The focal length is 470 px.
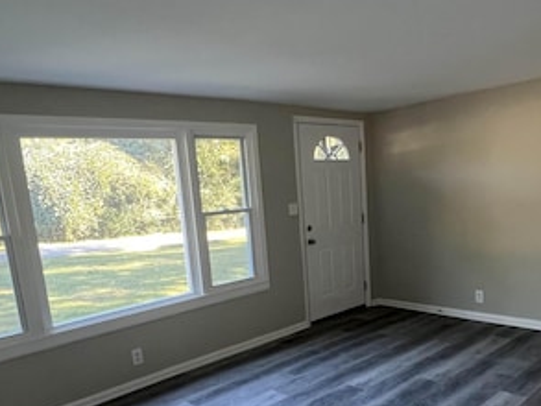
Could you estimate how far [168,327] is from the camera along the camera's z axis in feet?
12.4

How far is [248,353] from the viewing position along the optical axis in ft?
13.5

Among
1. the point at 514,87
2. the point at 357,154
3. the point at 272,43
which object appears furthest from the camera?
the point at 357,154

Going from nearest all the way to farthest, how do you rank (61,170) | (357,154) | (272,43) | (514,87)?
1. (272,43)
2. (61,170)
3. (514,87)
4. (357,154)

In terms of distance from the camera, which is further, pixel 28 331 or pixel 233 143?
pixel 233 143

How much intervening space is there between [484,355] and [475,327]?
76 cm

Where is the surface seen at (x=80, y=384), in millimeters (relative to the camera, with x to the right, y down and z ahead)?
(-1348, 1321, 3303)

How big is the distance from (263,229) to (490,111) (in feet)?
7.68

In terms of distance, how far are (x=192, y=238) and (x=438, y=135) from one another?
2.65 m

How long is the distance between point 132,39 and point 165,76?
82 cm

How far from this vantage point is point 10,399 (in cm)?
302

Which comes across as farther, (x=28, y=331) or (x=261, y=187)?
(x=261, y=187)

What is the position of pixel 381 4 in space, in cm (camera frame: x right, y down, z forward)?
(50, -85, 221)

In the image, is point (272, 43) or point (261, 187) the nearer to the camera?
point (272, 43)

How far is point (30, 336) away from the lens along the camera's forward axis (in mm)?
3157

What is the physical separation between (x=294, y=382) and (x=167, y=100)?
7.91 feet

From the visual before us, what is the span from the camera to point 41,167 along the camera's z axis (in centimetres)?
338

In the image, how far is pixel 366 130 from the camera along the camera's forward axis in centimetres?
543

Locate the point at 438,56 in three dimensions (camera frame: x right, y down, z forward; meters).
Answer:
(1.09, -0.90, 3.09)

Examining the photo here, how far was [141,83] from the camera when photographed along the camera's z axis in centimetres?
356

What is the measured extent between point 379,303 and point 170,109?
10.5ft

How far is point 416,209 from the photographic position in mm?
5005

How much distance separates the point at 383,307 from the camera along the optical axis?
5.31 meters
